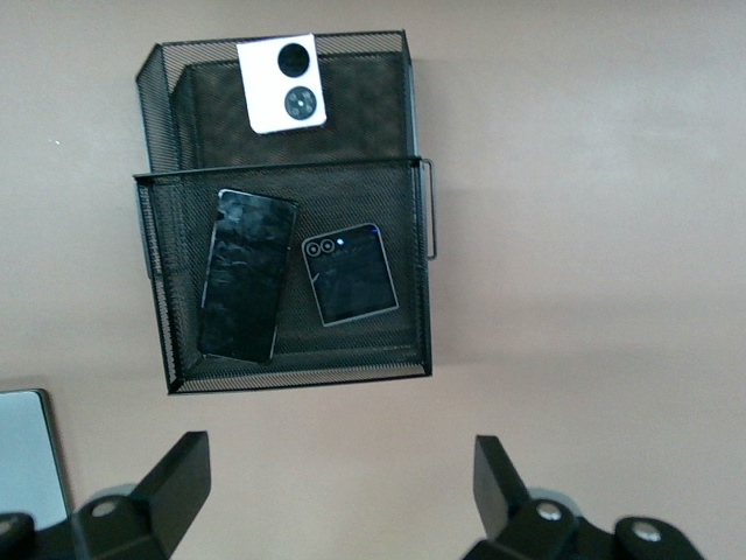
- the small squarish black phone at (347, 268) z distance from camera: 0.409 metres
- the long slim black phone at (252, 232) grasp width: 0.069 metres
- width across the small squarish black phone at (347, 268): 0.071 metres
